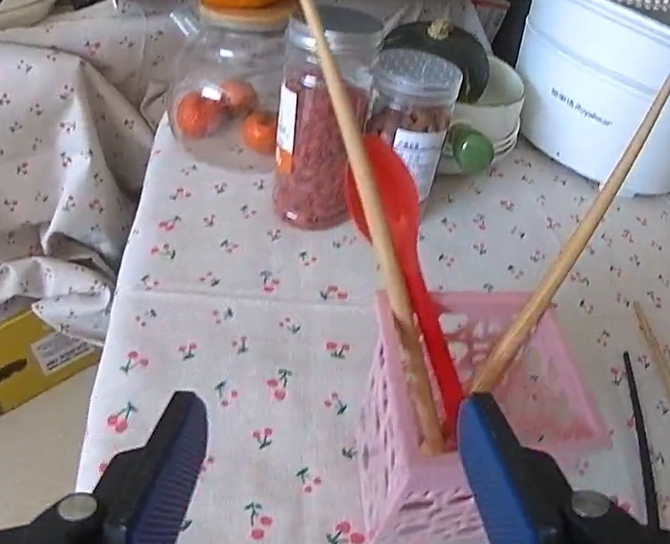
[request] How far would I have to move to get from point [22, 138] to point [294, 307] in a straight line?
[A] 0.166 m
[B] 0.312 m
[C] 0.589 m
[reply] [B]
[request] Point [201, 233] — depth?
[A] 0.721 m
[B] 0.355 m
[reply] [B]
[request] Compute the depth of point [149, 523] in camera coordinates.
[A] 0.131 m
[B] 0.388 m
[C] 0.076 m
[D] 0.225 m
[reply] [C]
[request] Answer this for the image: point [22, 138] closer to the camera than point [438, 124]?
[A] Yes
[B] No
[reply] [B]
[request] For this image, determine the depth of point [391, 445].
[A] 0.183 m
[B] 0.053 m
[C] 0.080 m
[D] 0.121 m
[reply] [A]
